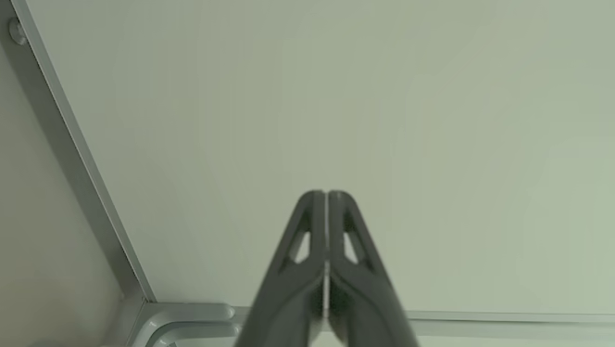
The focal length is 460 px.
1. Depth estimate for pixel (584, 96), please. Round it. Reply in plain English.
About 57 cm.
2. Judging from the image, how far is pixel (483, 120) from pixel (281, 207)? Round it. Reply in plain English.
About 33 cm.
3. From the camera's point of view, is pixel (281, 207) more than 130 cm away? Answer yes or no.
No
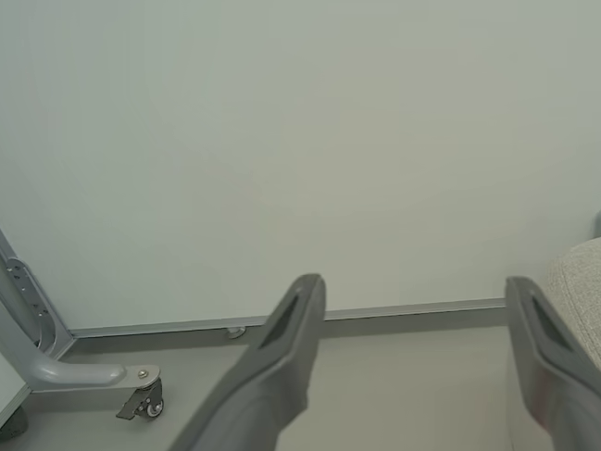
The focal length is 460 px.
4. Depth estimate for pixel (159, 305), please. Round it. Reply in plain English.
About 86 cm.
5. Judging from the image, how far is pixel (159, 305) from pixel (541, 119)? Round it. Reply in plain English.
About 70 cm.
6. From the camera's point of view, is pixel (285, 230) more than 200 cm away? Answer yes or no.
No
